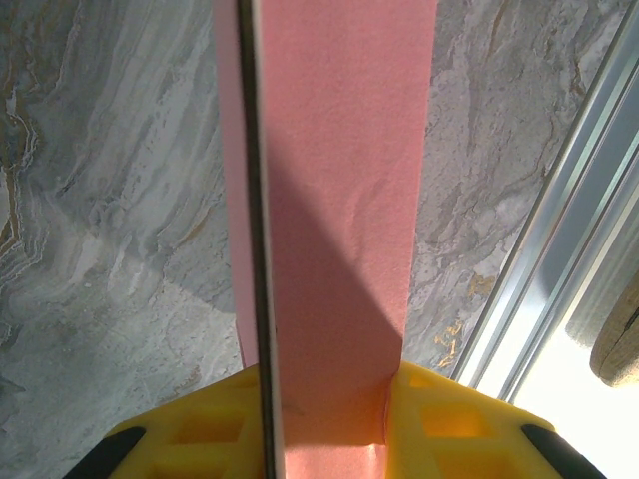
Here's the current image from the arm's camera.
Which is more close to camera, the surface at 34,302 or the box near 339,201?
A. the surface at 34,302 B. the box near 339,201
Answer:
B
How far is the rail near 544,269 from me, looking through this camera?
A. 0.247 meters B. 0.142 meters C. 0.047 meters D. 0.082 meters
Answer:
A
From this vantage point, how far off is the surface at 43,64?
A. 0.304 meters B. 0.152 meters C. 0.215 meters
Answer:
B
I need to know which is nearer the camera, the surface at 516,232 or the surface at 207,240.
A. the surface at 516,232 B. the surface at 207,240
Answer:
B
What is the Euclidean distance between the box near 339,201 and the surface at 83,284?
A. 0.179 meters B. 0.089 meters
Answer:
A
